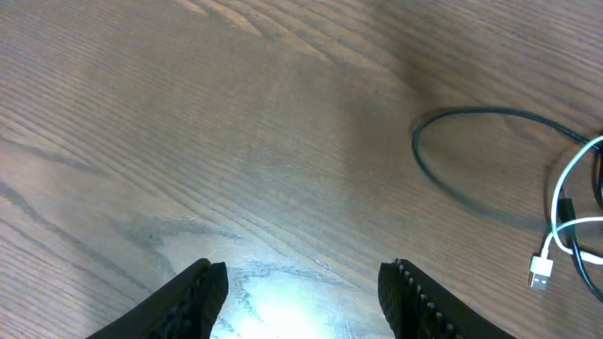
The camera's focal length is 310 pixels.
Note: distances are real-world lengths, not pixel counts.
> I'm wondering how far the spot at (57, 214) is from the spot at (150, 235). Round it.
I'd say 9 cm.
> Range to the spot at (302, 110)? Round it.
That's 29 cm.
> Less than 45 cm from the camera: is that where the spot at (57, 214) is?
yes
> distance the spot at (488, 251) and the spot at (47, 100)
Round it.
Estimated: 44 cm.
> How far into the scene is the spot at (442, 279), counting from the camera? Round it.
That's 26 cm.
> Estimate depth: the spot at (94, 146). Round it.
Maybe 30 cm.
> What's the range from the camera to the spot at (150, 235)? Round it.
I'd estimate 28 cm.
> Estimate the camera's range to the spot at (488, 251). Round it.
Its depth is about 26 cm.
